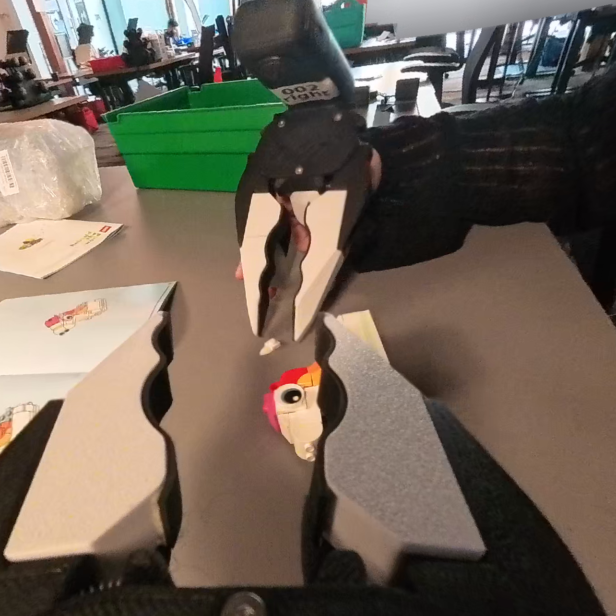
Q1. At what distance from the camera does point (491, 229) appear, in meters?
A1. 0.408m

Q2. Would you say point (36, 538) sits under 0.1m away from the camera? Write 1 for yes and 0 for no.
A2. 1

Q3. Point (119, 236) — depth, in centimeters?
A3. 44.6cm

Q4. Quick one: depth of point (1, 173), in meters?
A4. 0.457m

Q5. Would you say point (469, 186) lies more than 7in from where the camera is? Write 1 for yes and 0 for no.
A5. 1

